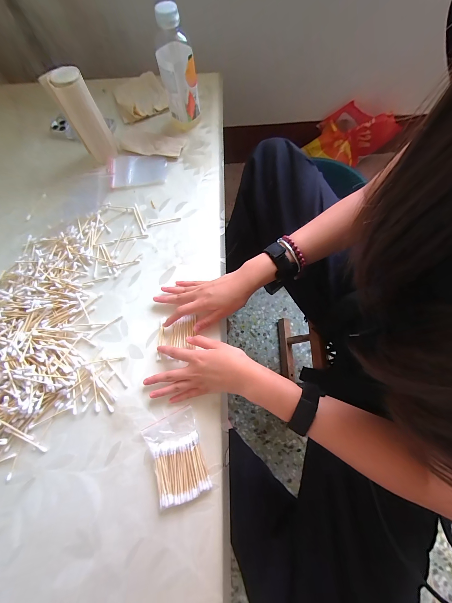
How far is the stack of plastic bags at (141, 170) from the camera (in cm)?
50.1
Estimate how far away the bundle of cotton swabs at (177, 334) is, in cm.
38.1
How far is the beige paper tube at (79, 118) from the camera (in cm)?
45.1
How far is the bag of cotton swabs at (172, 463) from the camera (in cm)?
32.3
